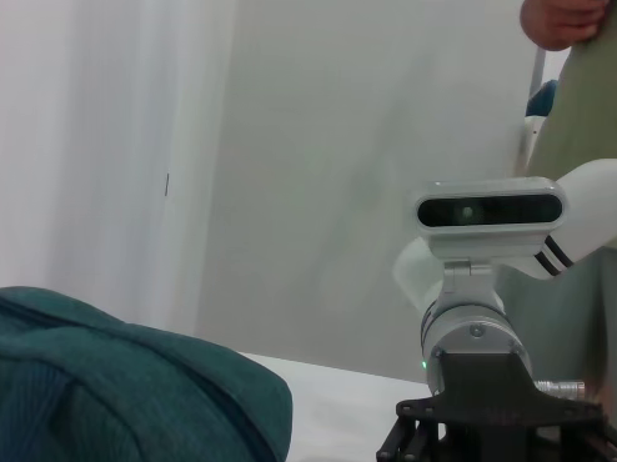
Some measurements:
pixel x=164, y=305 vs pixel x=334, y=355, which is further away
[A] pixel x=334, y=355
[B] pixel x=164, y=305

[A] pixel x=334, y=355

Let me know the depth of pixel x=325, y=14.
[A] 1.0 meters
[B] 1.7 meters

[B] 1.7 meters

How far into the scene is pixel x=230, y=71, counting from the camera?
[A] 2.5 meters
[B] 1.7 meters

[B] 1.7 meters

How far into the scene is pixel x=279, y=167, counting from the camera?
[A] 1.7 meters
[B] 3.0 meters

[A] 1.7 meters

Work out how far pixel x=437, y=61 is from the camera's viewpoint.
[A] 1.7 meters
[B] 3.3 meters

[A] 1.7 meters

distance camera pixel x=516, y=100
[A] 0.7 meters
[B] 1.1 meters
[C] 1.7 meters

[C] 1.7 meters

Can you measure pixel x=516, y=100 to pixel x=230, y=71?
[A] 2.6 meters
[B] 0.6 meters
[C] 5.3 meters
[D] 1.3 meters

[B] 0.6 meters

